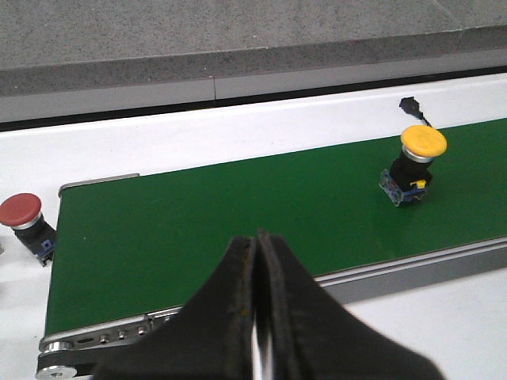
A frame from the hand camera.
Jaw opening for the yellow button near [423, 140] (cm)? Probably around 3.6 centimeters.
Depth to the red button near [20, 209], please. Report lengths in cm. The depth is 36.5 centimeters.
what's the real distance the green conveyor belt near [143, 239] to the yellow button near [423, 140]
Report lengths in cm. About 25.9 centimeters, straight-line.
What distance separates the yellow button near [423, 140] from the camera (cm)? 33.0 centimeters or so.
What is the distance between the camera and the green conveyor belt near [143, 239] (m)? The green conveyor belt near [143, 239] sits about 0.352 meters away.
